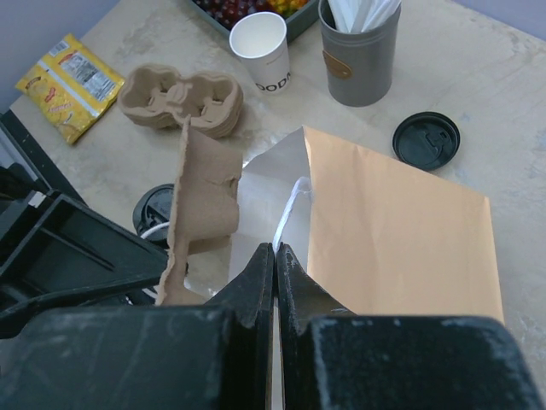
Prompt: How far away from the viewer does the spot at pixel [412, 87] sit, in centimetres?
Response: 54.3

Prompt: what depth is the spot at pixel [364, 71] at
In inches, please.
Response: 18.7

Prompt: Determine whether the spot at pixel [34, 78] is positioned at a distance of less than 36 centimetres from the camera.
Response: No

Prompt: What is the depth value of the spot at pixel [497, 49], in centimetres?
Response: 53.0

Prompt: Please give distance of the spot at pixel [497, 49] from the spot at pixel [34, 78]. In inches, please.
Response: 35.0

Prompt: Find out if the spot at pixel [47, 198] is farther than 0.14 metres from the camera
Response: Yes

